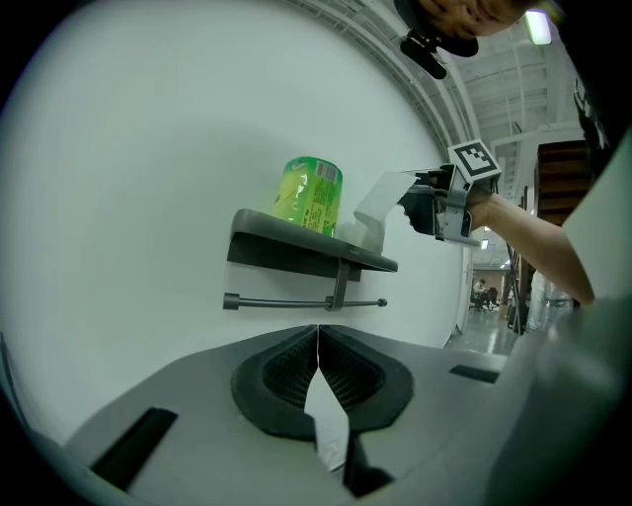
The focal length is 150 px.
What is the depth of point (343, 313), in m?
0.313
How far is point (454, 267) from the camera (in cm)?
112.9
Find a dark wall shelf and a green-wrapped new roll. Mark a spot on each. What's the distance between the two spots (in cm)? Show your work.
Dark wall shelf: at (297, 252), depth ≈ 25.1 cm
Green-wrapped new roll: at (311, 195), depth ≈ 16.7 cm
Offset in the image plane ≈ 7.2 cm
Depth offset = 25.1 - 16.7 = 8.4 cm
Distance = sqrt(offset in the image plane^2 + depth offset^2) = sqrt(7.2^2 + 8.4^2) = 11.1 cm
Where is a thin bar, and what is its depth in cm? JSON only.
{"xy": [307, 304], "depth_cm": 17.6}
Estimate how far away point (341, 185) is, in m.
0.193
